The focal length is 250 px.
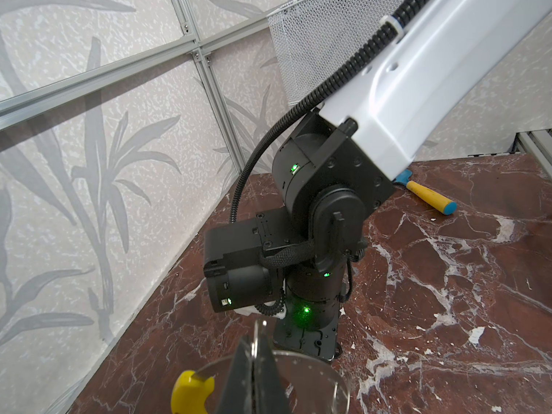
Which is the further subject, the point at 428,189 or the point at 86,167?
the point at 428,189

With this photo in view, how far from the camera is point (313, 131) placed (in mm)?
191

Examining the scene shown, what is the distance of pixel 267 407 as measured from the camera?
6.1 centimetres

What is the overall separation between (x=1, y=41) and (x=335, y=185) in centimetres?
53.1

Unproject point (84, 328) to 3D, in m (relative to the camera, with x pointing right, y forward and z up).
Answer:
(-0.362, 0.431, -0.215)

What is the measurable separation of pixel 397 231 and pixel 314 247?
355mm

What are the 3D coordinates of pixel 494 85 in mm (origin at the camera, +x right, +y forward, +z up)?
(457, 561, 239)

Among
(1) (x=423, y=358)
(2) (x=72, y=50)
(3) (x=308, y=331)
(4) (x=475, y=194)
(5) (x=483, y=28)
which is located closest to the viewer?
(5) (x=483, y=28)

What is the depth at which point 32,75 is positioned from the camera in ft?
1.21

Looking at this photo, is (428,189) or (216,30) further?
(216,30)

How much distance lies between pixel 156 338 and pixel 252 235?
0.37 meters

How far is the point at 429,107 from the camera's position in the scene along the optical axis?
158mm

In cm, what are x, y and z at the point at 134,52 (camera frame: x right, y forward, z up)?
(-32.2, 53.4, 32.8)

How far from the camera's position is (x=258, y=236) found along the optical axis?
7.89 inches

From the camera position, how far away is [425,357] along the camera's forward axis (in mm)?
319

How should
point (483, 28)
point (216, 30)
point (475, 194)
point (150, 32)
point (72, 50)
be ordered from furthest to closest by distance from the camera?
point (216, 30), point (150, 32), point (475, 194), point (72, 50), point (483, 28)

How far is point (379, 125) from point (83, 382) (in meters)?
0.60

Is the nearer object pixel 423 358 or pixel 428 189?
pixel 423 358

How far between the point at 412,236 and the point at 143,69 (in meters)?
0.63

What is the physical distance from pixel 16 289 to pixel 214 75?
663mm

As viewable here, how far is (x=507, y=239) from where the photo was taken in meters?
0.41

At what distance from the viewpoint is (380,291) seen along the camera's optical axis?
39.9 cm

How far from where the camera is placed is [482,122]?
0.61m
